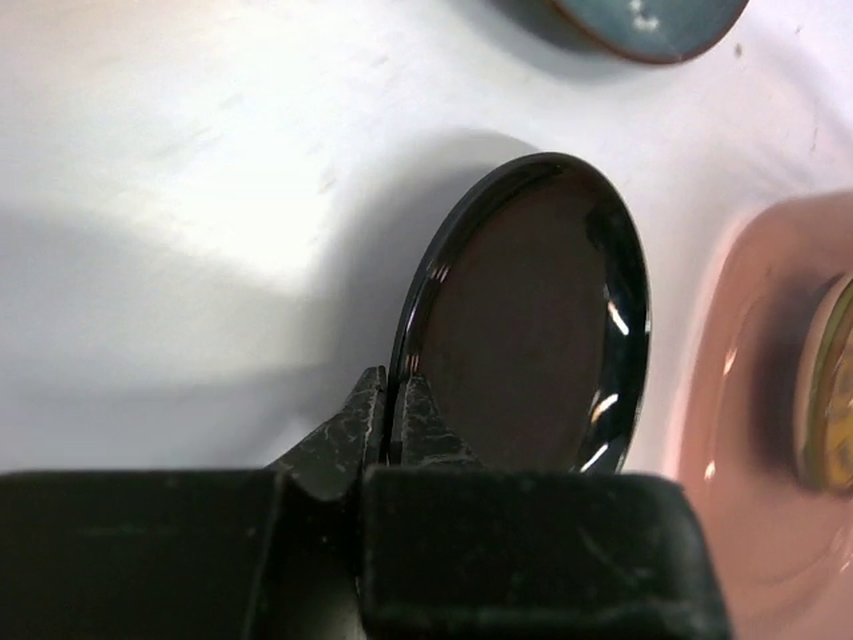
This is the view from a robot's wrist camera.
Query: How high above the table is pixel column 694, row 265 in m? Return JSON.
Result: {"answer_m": 0.00}
